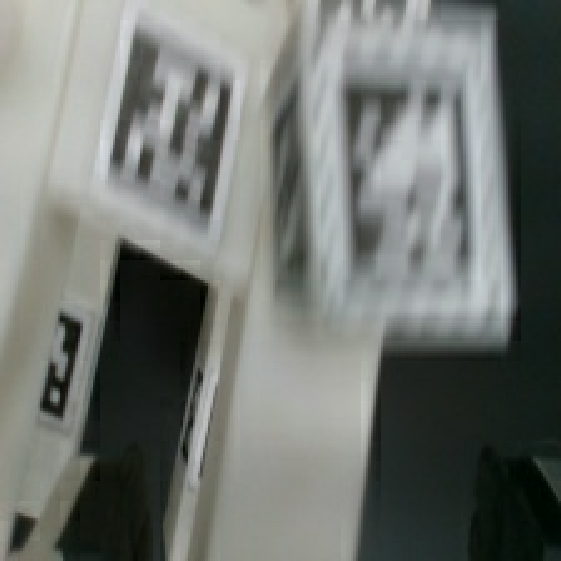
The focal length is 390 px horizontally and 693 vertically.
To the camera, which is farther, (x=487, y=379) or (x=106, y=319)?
(x=487, y=379)

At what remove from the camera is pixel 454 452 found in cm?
21.7

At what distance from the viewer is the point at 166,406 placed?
19.1 centimetres

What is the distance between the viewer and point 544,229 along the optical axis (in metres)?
0.202

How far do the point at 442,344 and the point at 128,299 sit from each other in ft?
0.509

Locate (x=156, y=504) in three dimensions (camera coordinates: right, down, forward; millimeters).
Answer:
(-64, 64, 198)

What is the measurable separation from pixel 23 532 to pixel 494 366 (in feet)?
0.793

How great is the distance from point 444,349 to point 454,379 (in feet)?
0.039

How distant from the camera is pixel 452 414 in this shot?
213 mm

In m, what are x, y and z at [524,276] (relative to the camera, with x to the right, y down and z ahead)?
(0.124, 0.000, 0.205)

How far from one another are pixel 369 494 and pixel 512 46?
0.144 metres

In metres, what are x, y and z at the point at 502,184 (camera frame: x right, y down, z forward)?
(0.108, -0.026, 0.196)

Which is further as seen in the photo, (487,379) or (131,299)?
(487,379)

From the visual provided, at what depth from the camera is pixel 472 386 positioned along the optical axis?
0.212 meters

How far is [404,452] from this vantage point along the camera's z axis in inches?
8.41

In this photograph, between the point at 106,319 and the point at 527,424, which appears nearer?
the point at 106,319

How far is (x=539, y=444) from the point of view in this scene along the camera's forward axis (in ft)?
0.734

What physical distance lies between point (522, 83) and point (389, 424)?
113 millimetres

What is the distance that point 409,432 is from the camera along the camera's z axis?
0.696 feet

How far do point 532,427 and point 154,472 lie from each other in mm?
204

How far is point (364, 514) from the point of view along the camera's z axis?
0.216 m
